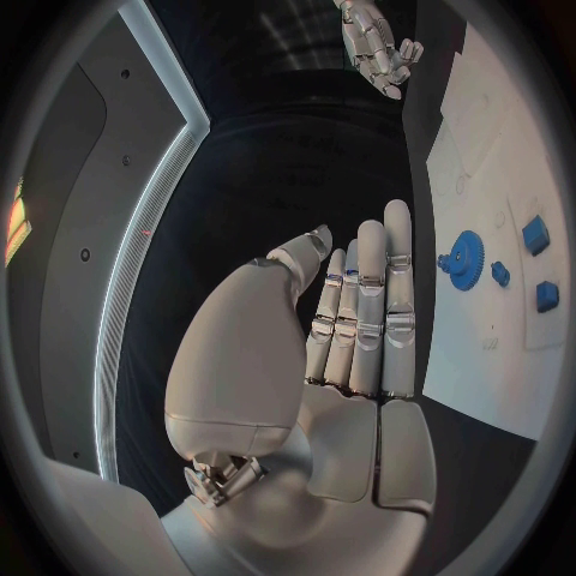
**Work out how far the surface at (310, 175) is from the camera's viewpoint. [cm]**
Its depth is about 69.3cm.

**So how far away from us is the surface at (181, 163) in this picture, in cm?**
About 115.9cm from the camera.

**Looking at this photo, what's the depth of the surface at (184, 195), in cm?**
Approximately 102.3cm.

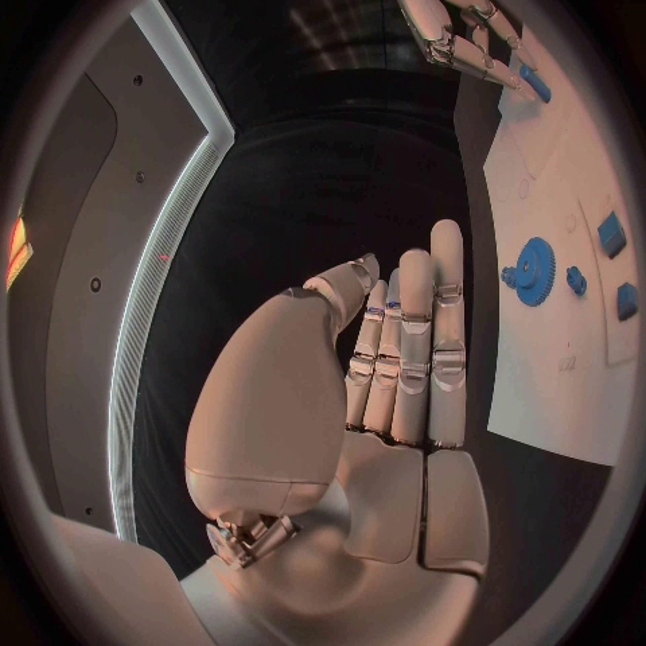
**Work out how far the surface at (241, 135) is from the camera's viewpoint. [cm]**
Its depth is about 122.9cm.

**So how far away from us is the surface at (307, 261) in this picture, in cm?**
About 65.2cm from the camera.

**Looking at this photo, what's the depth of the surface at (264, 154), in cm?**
Approximately 96.1cm.

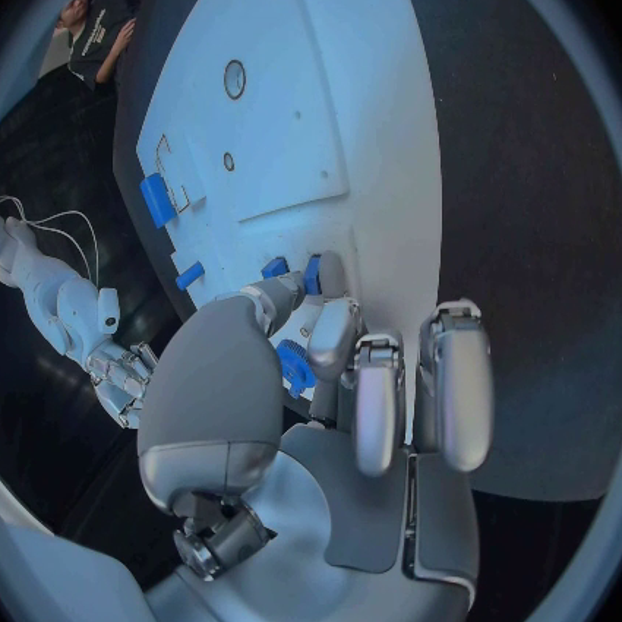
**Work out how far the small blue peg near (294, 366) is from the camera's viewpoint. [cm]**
Its depth is about 21.7cm.

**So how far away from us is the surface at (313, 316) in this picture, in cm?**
About 17.8cm from the camera.

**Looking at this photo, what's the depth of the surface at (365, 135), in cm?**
Approximately 8.3cm.

